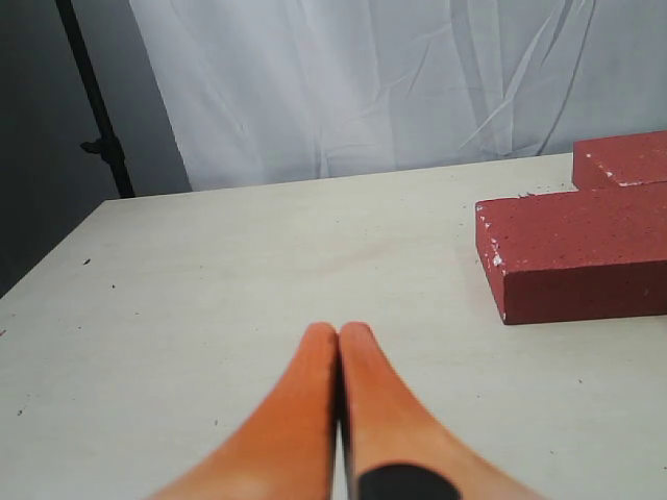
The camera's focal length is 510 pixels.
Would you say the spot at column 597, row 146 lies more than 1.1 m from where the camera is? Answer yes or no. no
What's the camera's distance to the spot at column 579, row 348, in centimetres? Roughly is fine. 37
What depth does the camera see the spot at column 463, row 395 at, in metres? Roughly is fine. 0.34
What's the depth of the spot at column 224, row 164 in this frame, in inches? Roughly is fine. 30
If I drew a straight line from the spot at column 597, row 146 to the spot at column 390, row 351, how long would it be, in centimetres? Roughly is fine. 34
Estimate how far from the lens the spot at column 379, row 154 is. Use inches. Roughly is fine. 29
